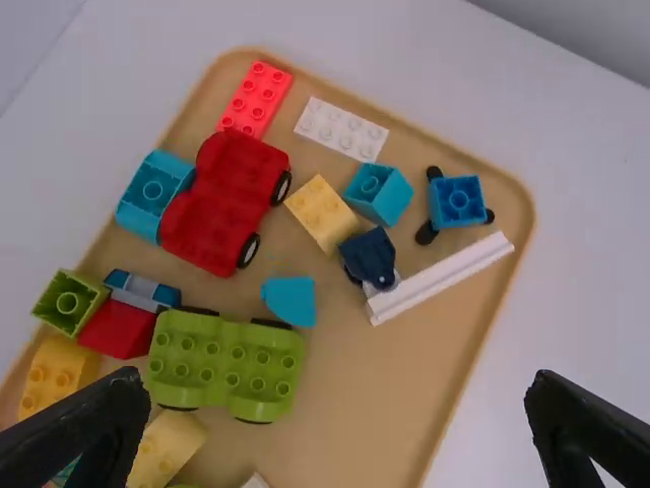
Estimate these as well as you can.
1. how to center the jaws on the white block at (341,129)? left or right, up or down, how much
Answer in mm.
right by 5 and up by 22
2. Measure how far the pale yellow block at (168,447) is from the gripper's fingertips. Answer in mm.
198
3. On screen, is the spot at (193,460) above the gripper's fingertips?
no
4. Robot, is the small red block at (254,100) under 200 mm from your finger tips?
no
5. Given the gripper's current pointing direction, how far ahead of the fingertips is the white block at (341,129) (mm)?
232
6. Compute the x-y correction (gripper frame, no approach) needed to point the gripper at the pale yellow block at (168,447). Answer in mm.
left by 102 and down by 143
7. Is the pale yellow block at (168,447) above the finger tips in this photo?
no
